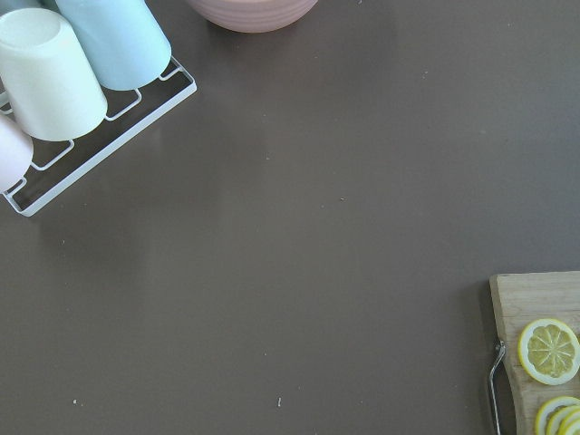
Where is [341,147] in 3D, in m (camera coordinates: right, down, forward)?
(0.055, -0.079, 0.458)

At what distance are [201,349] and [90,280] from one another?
130 millimetres

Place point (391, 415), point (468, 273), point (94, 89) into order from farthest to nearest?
1. point (468, 273)
2. point (391, 415)
3. point (94, 89)

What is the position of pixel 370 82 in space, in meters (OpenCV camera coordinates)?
(0.091, -0.156, 0.480)

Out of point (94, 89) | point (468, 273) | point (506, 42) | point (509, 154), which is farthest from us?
point (506, 42)

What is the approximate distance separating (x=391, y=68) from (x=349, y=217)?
18.7 centimetres

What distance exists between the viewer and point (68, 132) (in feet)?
1.172

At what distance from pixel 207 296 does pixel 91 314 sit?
0.111 meters

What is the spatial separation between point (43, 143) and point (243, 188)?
219mm

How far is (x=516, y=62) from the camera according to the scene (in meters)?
0.491

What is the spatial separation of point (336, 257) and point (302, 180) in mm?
89

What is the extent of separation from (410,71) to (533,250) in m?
0.238

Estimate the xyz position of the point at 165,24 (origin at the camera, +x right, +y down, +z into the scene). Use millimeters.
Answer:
(-147, -231, 496)

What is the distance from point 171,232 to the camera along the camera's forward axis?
429mm

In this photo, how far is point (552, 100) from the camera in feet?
1.572

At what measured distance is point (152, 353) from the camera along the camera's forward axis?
1.304 ft

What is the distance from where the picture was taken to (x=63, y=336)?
400 mm

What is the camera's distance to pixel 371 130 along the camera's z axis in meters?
0.464

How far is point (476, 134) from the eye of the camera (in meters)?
0.466

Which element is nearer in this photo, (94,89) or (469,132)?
(94,89)

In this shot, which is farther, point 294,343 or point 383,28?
point 383,28

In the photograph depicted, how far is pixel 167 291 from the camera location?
41.3 cm
